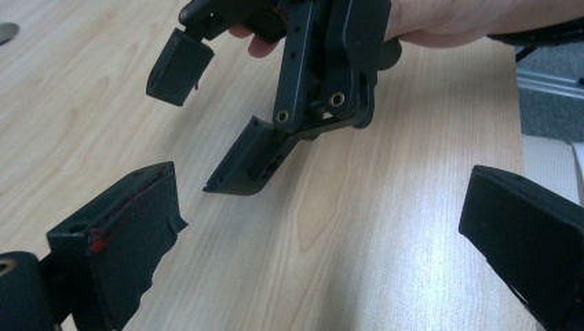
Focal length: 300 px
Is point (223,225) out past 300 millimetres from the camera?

nope

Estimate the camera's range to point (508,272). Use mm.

Depth: 76 millimetres.

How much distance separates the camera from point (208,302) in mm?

169 millimetres, roughly.

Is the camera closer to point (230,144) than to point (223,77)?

yep

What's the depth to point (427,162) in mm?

About 209 millimetres.

